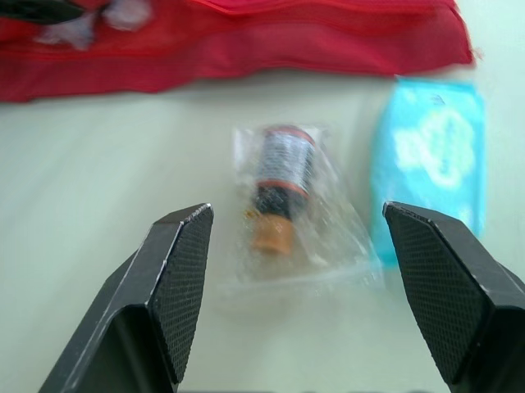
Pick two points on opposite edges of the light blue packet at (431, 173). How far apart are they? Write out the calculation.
Physical size ≈ 5.8 cm
Edges: (372, 173), (485, 173)
Apparent size = 485 - 372 = 113 px
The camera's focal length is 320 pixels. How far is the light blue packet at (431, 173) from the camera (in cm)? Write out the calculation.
Depth = focal length * physical size / apparent size = 320 * 5.8 / 113 = 16.4 cm
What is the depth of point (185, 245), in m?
0.073
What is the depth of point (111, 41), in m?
0.247
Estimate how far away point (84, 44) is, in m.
0.248
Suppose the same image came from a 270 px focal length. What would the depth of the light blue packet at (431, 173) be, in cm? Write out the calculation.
Depth = focal length * physical size / apparent size = 270 * 5.8 / 113 = 13.9 cm
